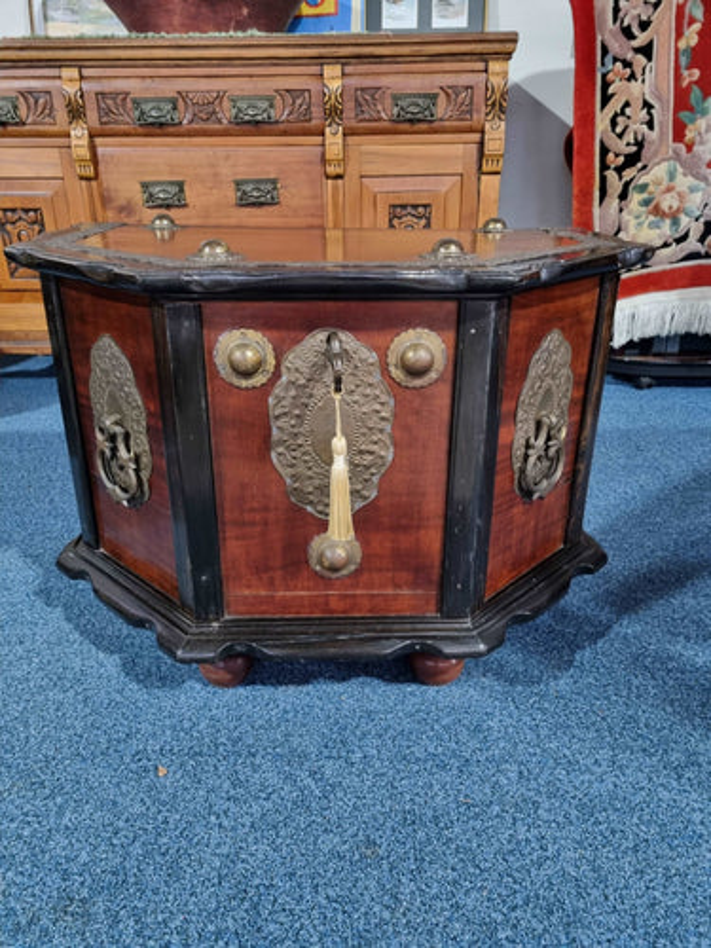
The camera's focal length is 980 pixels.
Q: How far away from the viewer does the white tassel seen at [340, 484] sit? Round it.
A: ~101 cm
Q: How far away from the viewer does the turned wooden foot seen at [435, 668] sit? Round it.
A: ~115 cm
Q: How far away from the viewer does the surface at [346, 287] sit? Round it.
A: ~97 cm
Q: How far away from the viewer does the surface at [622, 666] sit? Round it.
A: ~120 cm
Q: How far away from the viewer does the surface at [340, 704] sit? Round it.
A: ~114 cm
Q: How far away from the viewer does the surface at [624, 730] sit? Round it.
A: ~110 cm
